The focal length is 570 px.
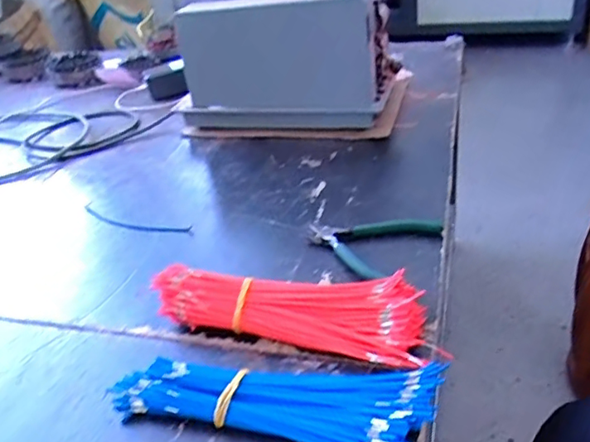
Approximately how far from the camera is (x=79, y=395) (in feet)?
1.617

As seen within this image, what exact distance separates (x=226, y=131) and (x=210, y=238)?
1.002 ft

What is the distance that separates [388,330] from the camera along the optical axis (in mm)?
487

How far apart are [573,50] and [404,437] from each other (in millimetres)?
2273

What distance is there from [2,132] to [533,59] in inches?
78.57

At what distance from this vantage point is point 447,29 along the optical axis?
236.9 cm

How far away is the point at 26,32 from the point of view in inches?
63.61

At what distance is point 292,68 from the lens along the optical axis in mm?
854

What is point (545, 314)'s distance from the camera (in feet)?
4.059

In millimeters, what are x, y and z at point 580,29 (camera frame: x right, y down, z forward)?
(1119, -752, 2179)

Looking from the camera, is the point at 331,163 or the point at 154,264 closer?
the point at 154,264

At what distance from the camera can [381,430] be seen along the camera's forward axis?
411mm

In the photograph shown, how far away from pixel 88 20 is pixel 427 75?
58.90 inches

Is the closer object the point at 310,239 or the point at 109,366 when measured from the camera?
the point at 109,366

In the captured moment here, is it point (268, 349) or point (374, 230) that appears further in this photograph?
point (374, 230)

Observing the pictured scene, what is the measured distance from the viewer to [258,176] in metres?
0.788

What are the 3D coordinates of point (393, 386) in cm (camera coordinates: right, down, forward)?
(7.7, 13.1, 44.4)

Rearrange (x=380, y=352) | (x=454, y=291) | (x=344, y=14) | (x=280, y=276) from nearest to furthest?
1. (x=380, y=352)
2. (x=280, y=276)
3. (x=344, y=14)
4. (x=454, y=291)

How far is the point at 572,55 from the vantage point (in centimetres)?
225.1

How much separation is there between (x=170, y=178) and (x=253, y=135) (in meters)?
0.167

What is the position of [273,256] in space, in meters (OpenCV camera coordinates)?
(-0.024, 0.040, 0.639)

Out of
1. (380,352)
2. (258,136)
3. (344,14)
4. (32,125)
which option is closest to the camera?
(380,352)
